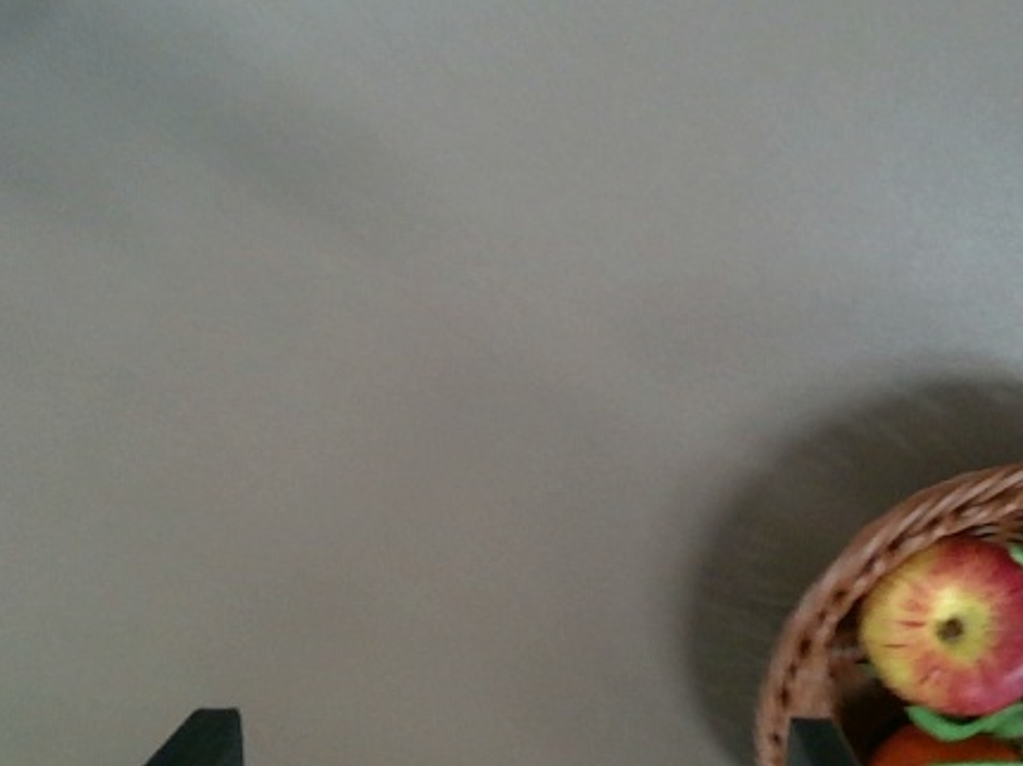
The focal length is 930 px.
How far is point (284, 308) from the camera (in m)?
0.399
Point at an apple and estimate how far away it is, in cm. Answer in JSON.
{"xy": [959, 624], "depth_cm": 35.2}
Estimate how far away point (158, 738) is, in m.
0.477
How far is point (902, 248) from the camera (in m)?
0.379
